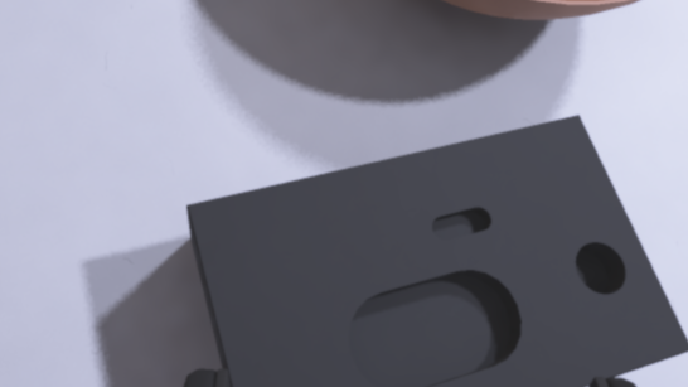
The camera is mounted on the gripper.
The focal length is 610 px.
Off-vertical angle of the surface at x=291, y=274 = 90°
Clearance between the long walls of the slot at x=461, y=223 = 0.7 cm
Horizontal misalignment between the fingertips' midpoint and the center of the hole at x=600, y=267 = 7.5 cm
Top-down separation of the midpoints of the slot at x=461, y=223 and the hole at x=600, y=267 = 4.2 cm
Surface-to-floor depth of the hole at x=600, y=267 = 0.9 cm
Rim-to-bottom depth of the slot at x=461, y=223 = 0.5 cm
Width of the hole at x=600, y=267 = 1.5 cm
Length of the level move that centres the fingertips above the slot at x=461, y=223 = 5.2 cm
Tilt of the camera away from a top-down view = 23°
